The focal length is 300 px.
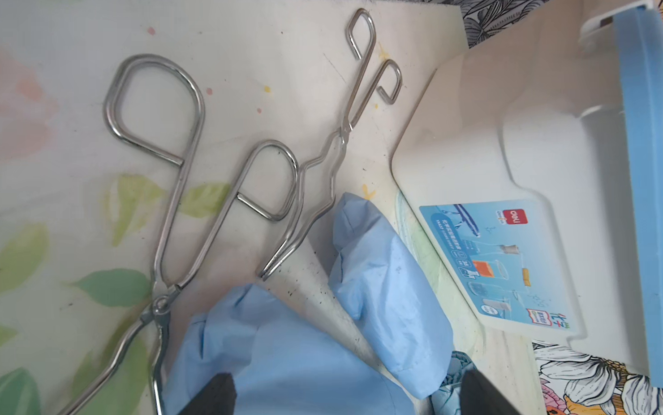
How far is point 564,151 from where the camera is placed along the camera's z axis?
0.172m

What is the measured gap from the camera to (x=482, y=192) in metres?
0.227

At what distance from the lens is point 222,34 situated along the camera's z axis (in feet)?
0.590

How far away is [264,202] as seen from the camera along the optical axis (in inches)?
7.33

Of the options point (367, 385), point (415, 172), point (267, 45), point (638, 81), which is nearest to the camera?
point (638, 81)

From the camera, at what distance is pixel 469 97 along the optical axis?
25.4cm

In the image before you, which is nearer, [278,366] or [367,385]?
[278,366]

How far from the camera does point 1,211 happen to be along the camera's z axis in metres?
0.115

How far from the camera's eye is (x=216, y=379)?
0.290 ft

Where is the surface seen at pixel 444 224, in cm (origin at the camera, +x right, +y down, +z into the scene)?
(10.6, 1.5, 27.5)

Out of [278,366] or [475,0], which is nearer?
[278,366]

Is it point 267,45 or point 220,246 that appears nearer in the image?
point 220,246

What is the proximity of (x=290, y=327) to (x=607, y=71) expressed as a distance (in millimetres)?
213

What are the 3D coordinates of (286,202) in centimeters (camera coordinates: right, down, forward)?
(-2.9, -0.3, 19.6)

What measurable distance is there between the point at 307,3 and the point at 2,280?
0.224m

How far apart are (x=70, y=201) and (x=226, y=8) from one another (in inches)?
5.00

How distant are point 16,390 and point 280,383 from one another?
93 millimetres

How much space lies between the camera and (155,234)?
0.146 meters

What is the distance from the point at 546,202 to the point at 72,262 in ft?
0.870

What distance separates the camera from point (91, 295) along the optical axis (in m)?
0.129

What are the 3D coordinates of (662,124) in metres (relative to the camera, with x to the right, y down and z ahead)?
(0.157, -0.037, 0.133)

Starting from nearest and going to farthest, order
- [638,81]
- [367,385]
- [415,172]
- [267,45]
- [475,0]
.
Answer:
[638,81]
[367,385]
[267,45]
[415,172]
[475,0]

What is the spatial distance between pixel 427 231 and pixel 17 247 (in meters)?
0.279
